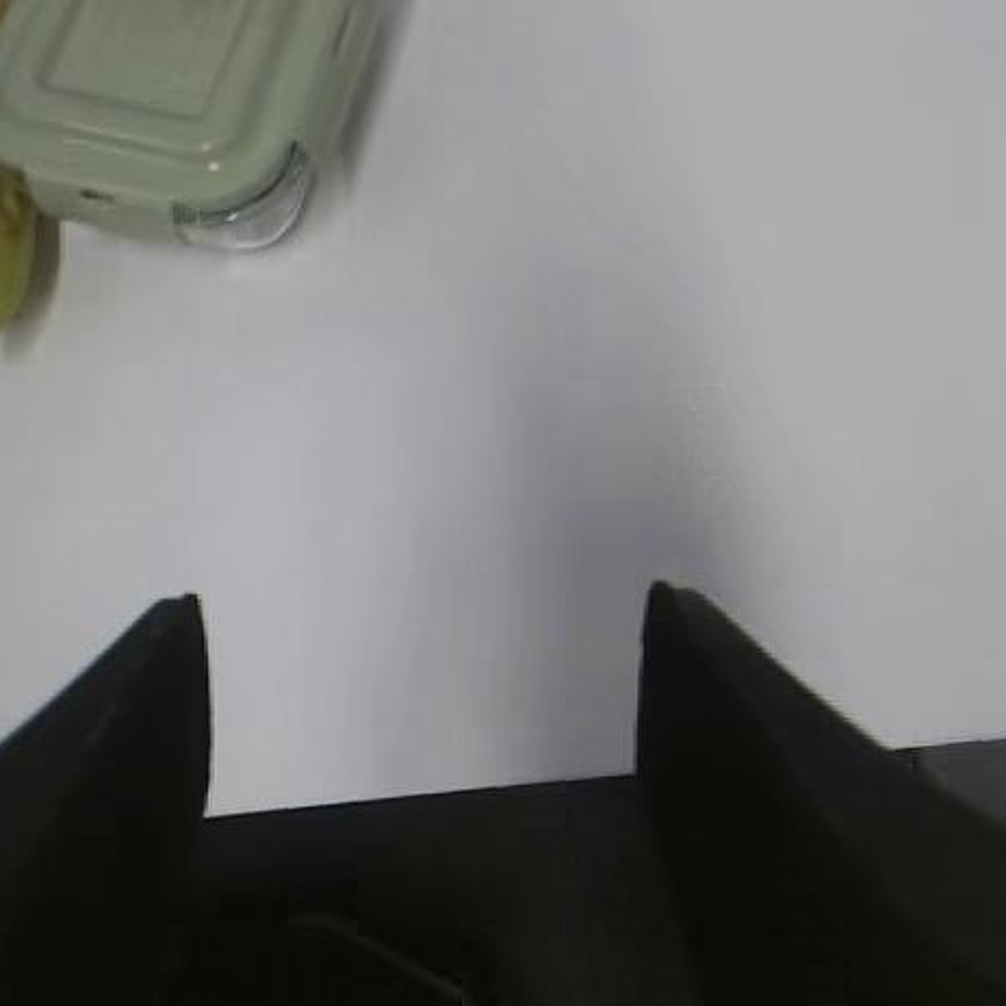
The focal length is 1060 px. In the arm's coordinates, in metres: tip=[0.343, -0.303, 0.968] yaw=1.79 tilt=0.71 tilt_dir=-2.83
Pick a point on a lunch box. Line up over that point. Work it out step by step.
Lunch box: at (178, 85)
Spot straight below the gripper: (467, 718)
Gap right in the picture: about -0.076 m
Gap up in the picture: about 0.177 m
Picture right, in the arm's axes = (cos(yaw), sin(yaw)) = (cos(1.79), sin(1.79)) = (-0.217, 0.976)
Picture up, in the arm's axes = (-sin(yaw), cos(yaw)) = (-0.976, -0.217)
Move = gap right * picture right + gap up * picture up = -0.076 * (-0.217, 0.976) + 0.177 * (-0.976, -0.217) = (-0.156, -0.113) m
Goal = tip + move = (0.343, -0.303) + (-0.156, -0.113) = (0.187, -0.416) m
Distance to move = sqrt((-0.156)^2 + (-0.113)^2) = 0.193 m
Lined up before moving (within 0.02 m)? 0.193 >= 0.02, so no
